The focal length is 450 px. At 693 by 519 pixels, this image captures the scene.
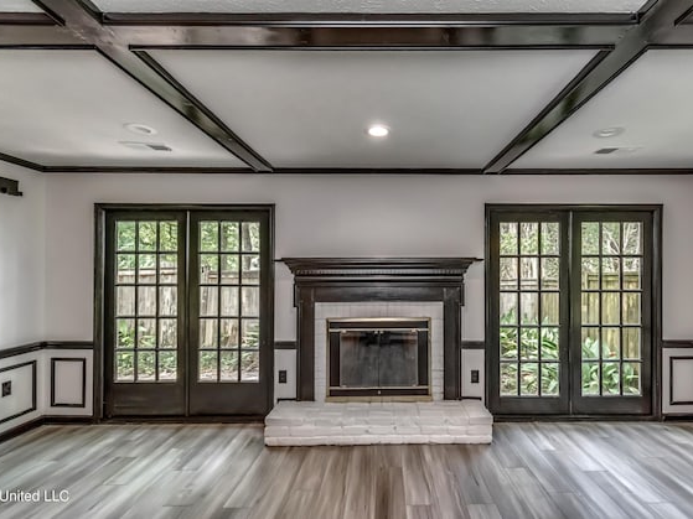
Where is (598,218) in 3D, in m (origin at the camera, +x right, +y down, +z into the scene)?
(2.56, -0.42, 4.47)

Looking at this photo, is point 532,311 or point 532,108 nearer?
point 532,108

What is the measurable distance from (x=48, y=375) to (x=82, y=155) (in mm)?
2222

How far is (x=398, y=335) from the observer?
4.43 metres

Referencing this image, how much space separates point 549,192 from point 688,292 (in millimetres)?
1716

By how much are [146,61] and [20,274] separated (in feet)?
10.7

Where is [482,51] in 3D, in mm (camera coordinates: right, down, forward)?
(589, -898, 1914)

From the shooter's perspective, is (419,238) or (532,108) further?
(419,238)

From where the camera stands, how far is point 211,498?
302 centimetres

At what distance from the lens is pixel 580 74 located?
2.15 metres

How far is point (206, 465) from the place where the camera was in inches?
139

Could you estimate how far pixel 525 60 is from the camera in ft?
6.61

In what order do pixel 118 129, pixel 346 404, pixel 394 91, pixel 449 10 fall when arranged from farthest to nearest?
pixel 346 404 → pixel 118 129 → pixel 394 91 → pixel 449 10

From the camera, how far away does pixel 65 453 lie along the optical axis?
12.5 feet

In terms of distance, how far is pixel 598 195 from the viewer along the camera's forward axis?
444cm

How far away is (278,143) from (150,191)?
179 centimetres

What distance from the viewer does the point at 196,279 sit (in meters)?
4.59

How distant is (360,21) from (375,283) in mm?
2938

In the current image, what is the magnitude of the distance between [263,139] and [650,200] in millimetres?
3829

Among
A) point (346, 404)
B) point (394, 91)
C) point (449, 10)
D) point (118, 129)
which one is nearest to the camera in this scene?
point (449, 10)

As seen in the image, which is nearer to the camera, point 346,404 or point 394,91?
point 394,91

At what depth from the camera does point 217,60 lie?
2.07 metres

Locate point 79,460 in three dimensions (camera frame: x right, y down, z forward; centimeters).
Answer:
(-214, 162, 368)
